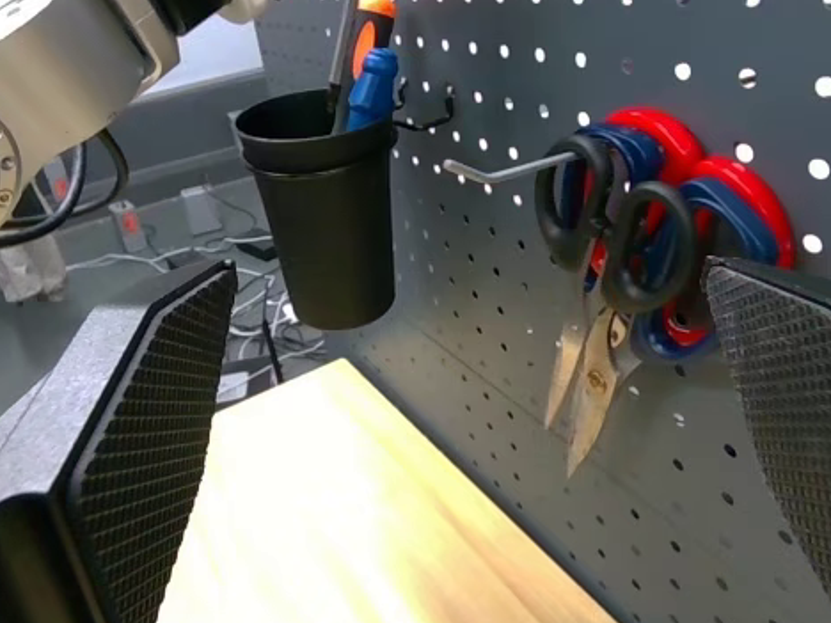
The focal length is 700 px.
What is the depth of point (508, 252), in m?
0.342
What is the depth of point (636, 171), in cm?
22.5
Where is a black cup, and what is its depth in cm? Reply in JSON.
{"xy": [322, 181], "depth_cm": 32.3}
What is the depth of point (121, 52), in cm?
22.4
